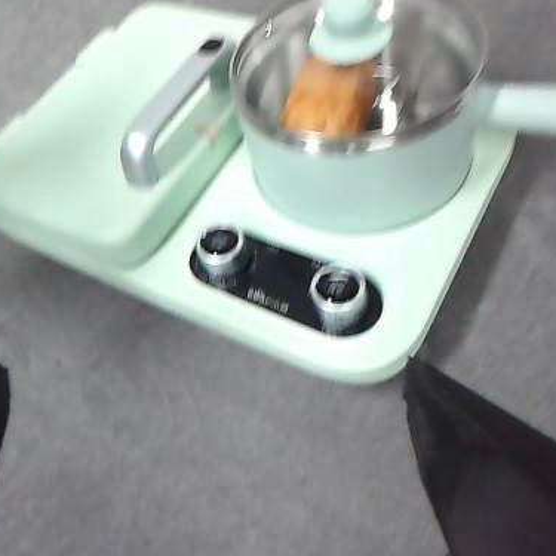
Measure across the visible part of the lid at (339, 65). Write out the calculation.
Real size ≈ 15.5 cm
Opposite edges: (231, 78), (484, 50)
Size in the image = √((484 − 231)² + (78 − 50)²) = 255 px
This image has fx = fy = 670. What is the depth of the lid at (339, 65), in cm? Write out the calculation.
Depth = focal length × real size / size in the image = 670 × 15.5 / 255 = 40.7 cm
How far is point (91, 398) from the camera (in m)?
0.477
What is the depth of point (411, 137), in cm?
38.0
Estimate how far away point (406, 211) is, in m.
0.431
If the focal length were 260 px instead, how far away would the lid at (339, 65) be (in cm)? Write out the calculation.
Depth = focal length × real size / size in the image = 260 × 15.5 / 255 = 15.8 cm
